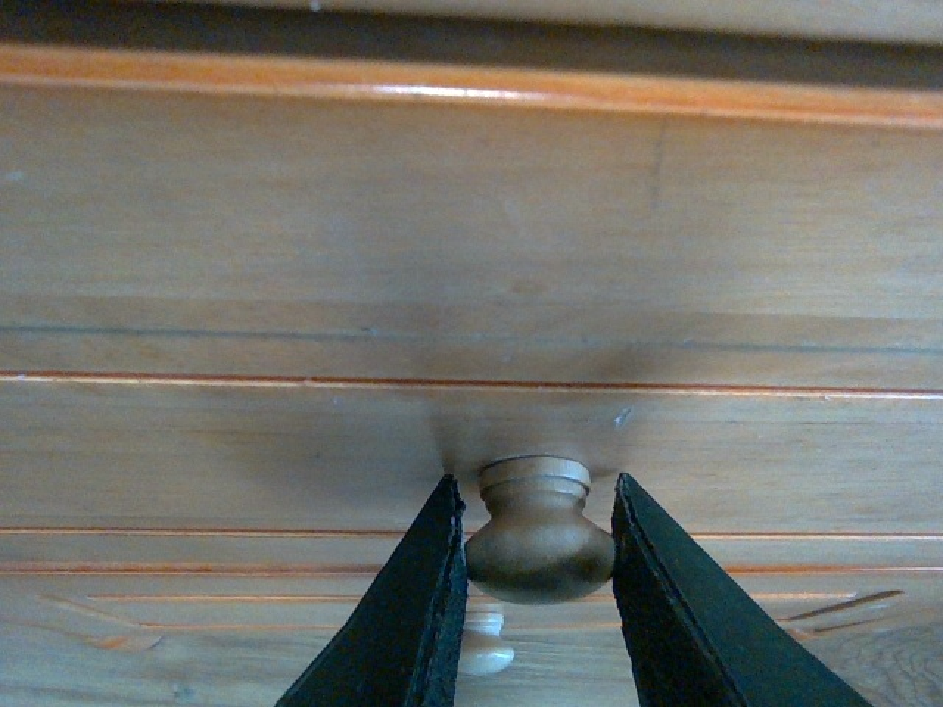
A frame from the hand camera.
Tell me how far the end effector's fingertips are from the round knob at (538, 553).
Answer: Around 1.8 cm
